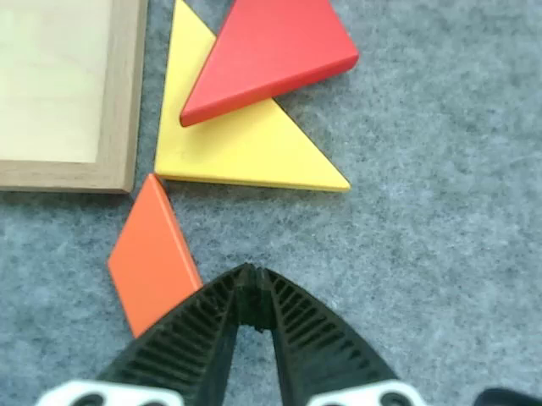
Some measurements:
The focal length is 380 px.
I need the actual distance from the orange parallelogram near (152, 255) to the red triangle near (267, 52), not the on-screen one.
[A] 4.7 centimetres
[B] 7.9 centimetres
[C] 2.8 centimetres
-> B
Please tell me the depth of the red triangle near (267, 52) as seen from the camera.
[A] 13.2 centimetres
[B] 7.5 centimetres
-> A
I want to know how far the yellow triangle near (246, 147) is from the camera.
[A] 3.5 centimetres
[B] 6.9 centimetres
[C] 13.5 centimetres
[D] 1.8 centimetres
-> C
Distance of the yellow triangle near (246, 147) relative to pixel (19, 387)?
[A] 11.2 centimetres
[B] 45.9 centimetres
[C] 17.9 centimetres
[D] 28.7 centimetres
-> A
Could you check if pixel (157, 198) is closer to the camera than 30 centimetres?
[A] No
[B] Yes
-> B
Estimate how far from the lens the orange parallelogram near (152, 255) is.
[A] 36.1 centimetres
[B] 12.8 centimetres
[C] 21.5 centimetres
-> B
